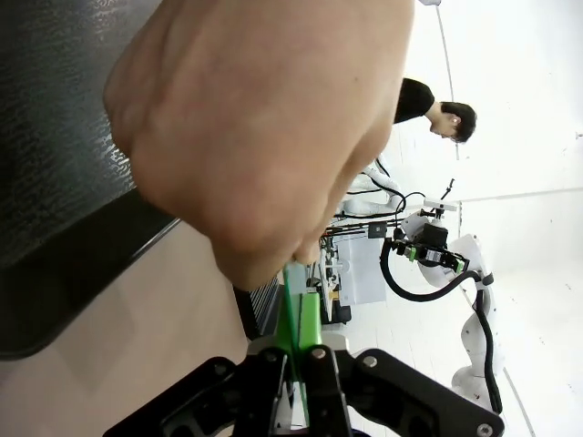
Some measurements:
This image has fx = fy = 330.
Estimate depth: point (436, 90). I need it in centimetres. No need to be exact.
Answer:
Around 361 centimetres.
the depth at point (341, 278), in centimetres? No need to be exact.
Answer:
It's about 257 centimetres away.
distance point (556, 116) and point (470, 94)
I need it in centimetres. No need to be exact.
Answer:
It comes to 151 centimetres.
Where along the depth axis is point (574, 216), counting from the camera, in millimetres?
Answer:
That's 3925 millimetres.
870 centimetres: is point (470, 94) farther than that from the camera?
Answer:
No.
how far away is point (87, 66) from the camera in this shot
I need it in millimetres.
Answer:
Close to 212 millimetres.
